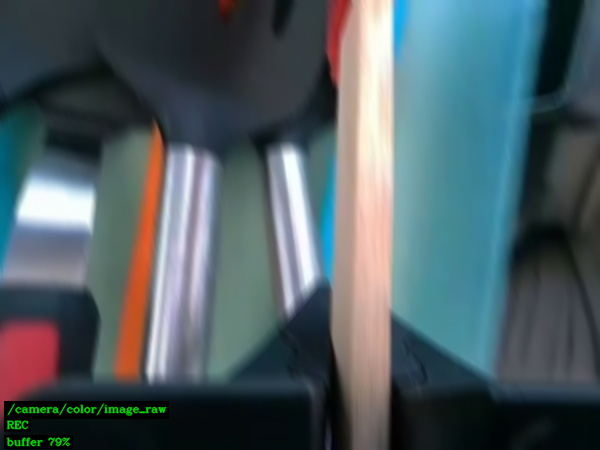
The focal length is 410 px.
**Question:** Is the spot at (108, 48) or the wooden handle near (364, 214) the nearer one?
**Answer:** wooden handle near (364, 214)

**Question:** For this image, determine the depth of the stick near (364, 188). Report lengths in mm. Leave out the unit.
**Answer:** 67

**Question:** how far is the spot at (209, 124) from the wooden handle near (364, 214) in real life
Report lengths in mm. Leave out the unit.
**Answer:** 75

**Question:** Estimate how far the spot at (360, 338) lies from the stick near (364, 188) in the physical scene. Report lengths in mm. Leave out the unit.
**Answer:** 24

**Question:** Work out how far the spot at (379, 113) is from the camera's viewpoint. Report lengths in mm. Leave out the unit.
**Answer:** 69

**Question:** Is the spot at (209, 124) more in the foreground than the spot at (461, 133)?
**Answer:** Yes.

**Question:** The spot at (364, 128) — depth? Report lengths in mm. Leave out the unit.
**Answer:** 69

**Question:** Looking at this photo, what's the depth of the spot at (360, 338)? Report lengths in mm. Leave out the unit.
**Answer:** 62

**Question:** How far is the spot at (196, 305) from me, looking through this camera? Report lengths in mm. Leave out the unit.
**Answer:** 112

